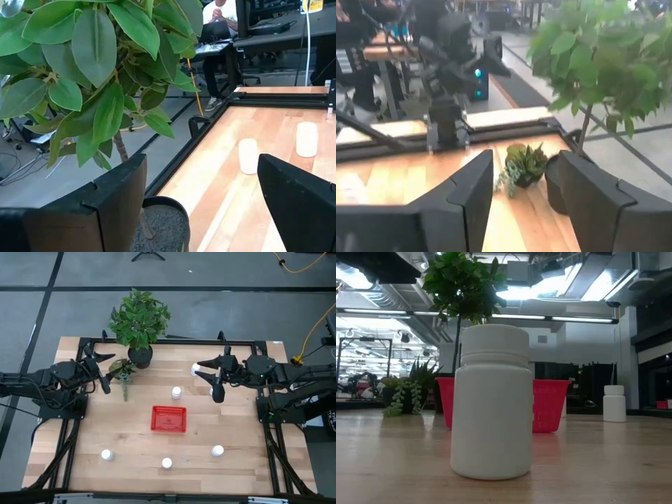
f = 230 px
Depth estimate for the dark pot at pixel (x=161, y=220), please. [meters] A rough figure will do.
0.3
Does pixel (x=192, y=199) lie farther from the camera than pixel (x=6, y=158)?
nope
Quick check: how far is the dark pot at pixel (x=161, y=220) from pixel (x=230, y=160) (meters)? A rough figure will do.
0.3
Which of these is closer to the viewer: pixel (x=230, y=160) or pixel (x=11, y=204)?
pixel (x=230, y=160)
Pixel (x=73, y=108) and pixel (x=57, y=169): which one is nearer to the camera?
pixel (x=73, y=108)
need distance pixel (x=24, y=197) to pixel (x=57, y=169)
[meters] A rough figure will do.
0.5
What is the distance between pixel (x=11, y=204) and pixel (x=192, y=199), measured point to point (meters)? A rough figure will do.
2.6
